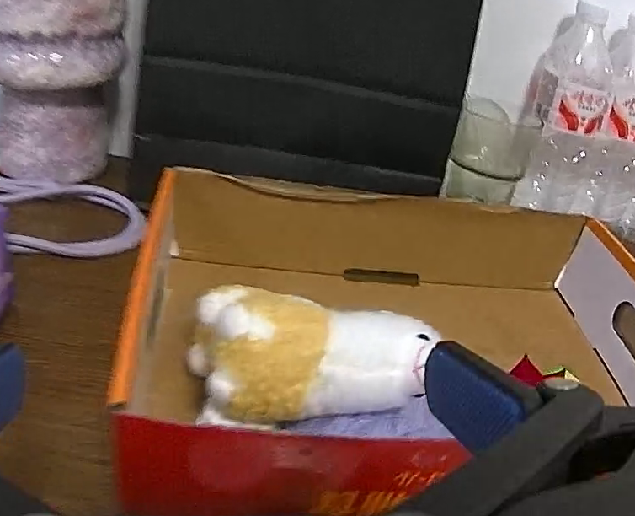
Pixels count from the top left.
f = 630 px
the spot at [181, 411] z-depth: 0.322 metres.
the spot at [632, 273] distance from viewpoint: 0.409 metres.
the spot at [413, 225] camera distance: 0.451 metres.
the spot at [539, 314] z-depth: 0.468 metres.
